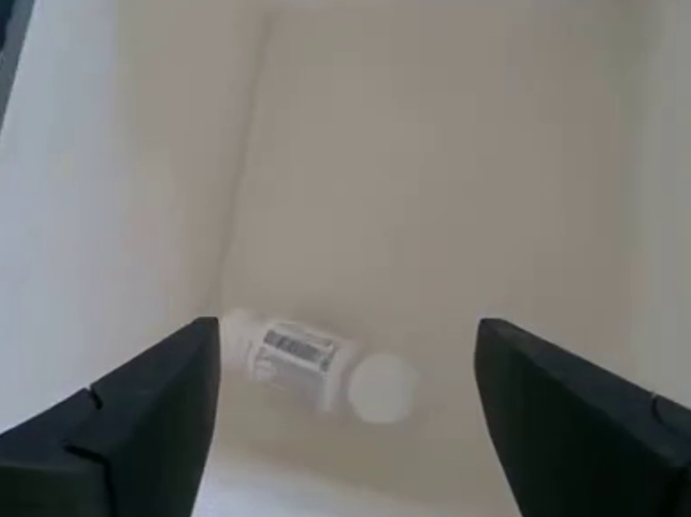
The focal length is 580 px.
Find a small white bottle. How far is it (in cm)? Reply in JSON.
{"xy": [294, 358], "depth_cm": 41.0}
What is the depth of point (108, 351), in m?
0.330
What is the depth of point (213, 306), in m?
0.432
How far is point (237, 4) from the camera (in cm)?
41.1
